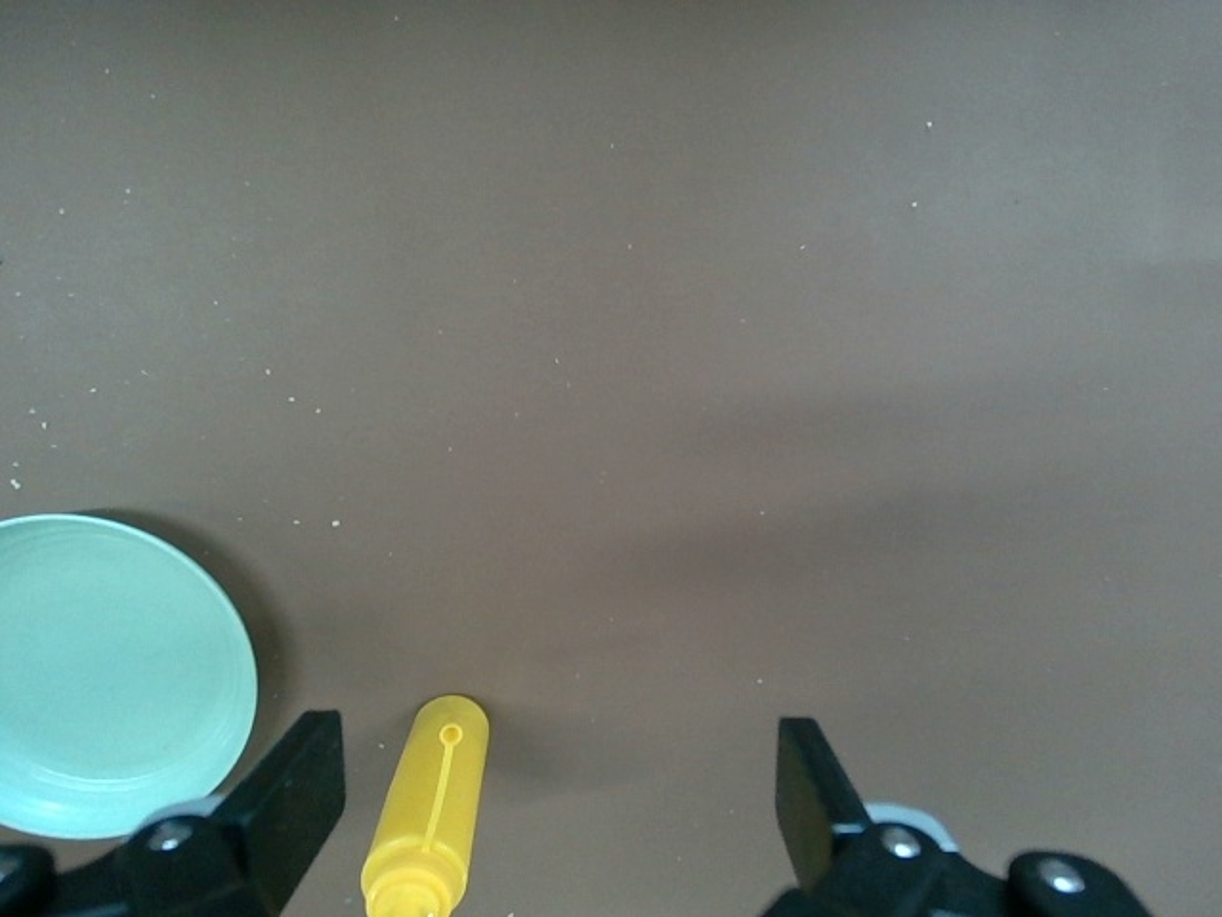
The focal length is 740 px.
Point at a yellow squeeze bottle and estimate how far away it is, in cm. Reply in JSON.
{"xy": [413, 877], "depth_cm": 32.3}
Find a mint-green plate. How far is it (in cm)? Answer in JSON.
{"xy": [128, 686], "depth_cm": 44.0}
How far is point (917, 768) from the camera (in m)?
0.509
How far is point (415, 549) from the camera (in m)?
0.448
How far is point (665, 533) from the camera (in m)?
0.460
